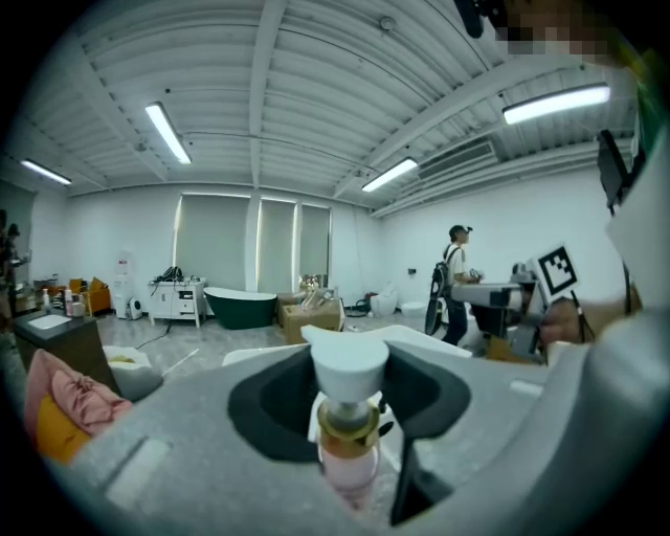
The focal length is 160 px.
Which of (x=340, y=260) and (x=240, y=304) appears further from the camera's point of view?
(x=340, y=260)

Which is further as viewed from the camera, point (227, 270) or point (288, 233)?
point (288, 233)

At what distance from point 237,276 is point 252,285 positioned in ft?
1.27

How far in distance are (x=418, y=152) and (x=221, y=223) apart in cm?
415.7

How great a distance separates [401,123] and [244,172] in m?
3.16

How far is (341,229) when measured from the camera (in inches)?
164.44

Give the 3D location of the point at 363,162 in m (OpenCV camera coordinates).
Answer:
(0.440, -1.955, 2.704)

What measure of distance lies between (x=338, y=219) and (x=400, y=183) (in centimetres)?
178.5

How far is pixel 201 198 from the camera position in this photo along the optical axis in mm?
2584

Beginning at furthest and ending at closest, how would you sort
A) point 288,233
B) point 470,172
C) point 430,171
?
1. point 288,233
2. point 430,171
3. point 470,172

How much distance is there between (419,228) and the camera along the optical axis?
11.884 feet

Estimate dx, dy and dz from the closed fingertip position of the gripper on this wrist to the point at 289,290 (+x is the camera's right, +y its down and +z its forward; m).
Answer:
(-1.245, 0.566, 3.585)

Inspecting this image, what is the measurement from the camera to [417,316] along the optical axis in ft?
10.25

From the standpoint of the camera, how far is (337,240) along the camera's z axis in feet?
13.54

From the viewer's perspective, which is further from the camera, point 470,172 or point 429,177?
point 429,177

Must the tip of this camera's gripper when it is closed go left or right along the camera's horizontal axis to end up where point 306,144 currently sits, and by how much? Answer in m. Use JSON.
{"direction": "left", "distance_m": 0.593}

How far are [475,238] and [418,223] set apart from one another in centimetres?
143.3

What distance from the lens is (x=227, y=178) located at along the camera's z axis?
2.73 m

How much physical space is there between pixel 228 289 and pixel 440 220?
189.59 inches

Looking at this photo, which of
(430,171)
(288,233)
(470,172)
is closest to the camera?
(470,172)

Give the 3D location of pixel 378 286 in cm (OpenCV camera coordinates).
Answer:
(114.9, 65.3, 471.9)

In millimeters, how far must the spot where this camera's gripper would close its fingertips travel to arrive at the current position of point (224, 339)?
2744

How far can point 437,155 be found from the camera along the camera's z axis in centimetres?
223.5

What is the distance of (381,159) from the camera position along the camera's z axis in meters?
2.41

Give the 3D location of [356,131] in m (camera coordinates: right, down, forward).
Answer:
(0.243, -2.073, 2.020)

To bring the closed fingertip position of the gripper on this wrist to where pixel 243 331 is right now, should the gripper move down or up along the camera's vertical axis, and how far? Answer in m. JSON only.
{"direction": "down", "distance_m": 1.058}

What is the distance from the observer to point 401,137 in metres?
1.91
